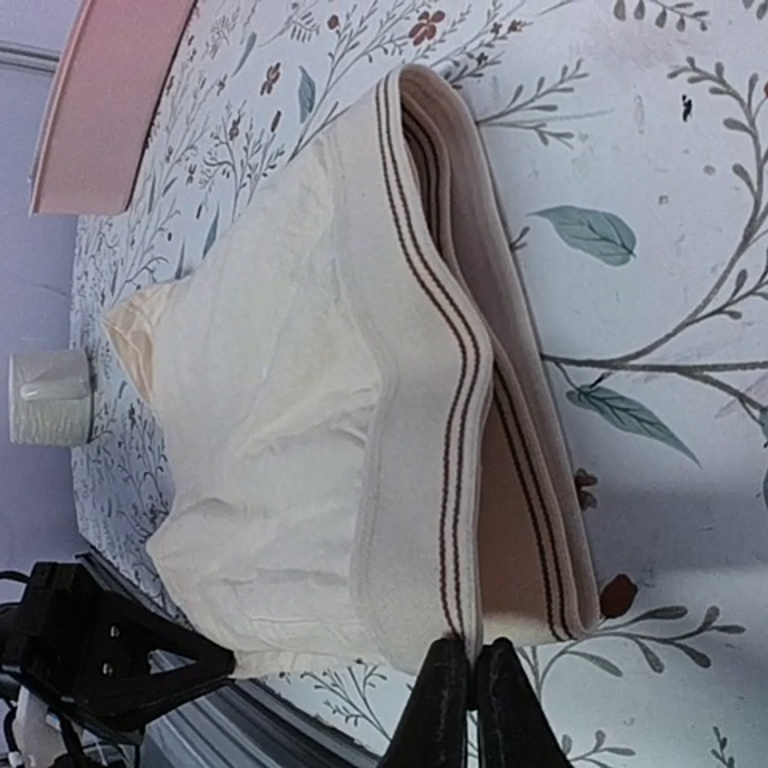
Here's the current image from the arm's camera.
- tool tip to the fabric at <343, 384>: 84 millimetres
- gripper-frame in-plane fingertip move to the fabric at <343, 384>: left 35 millimetres and up 22 millimetres
